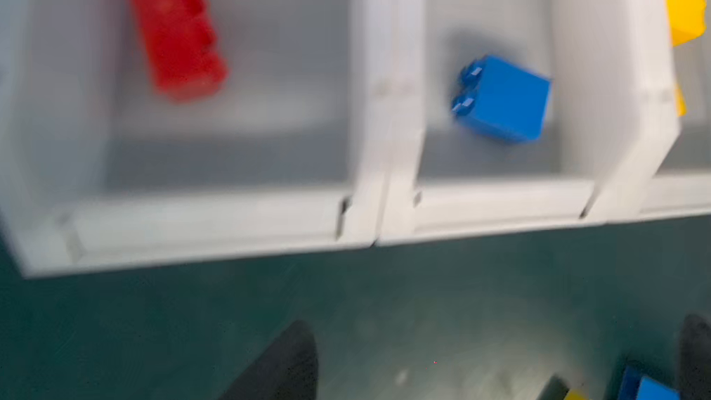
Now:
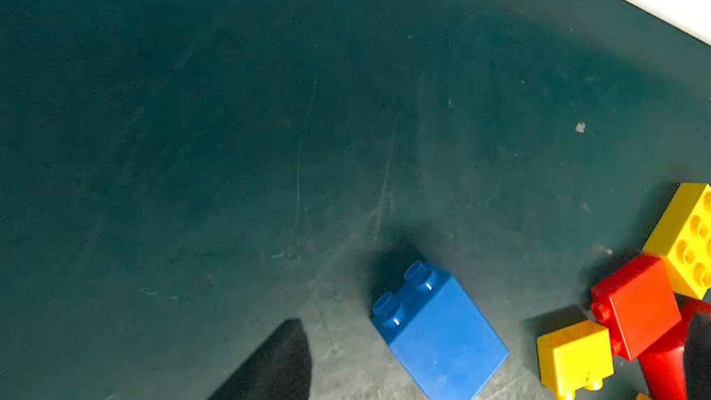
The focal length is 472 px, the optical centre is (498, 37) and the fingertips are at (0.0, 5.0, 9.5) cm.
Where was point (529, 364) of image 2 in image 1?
out of view
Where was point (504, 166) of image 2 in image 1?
out of view
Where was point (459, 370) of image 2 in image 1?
out of view
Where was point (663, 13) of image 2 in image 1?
[453, 232]
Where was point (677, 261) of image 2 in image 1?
out of view
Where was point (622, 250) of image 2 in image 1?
out of view
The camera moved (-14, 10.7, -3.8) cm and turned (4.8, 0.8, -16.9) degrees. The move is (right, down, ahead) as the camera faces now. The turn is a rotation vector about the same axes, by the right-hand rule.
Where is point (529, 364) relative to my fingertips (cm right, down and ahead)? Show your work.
Match in image 1: out of view, so can't triangulate
Estimated depth: about 21.6 cm
Right of the camera: about 1.4 cm
Down from the camera: about 14.0 cm
Offset = (right, down, depth) - fingertips = (1.4, 14.0, 21.6) - (0.0, 5.0, 9.5) = (1.4, 9.0, 12.1) cm
Between the fingers? no
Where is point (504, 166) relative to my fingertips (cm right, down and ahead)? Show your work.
Match in image 1: out of view, so can't triangulate
Estimated depth: about 22.5 cm
Right of the camera: about 0.3 cm
Down from the camera: about 5.7 cm
Offset = (right, down, depth) - fingertips = (0.3, 5.7, 22.5) - (0.0, 5.0, 9.5) = (0.3, 0.7, 13.0) cm
Between the fingers? no
